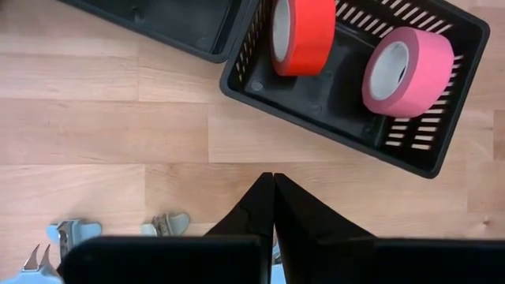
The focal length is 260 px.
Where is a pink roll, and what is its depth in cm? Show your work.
Location: (409, 67)
Edges: (397, 117), (418, 30)
Apparent size = √((418 − 397)² + (117 − 30)²) = 89 px
True size ≈ 5.7 cm
Depth = focal length × true size ÷ apparent size = 260 × 5.7 ÷ 89 = 16.7 cm
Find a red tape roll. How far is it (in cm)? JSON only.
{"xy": [304, 16], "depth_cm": 14.8}
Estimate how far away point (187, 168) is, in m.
0.20
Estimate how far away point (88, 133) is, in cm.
18.9
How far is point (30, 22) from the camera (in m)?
0.18
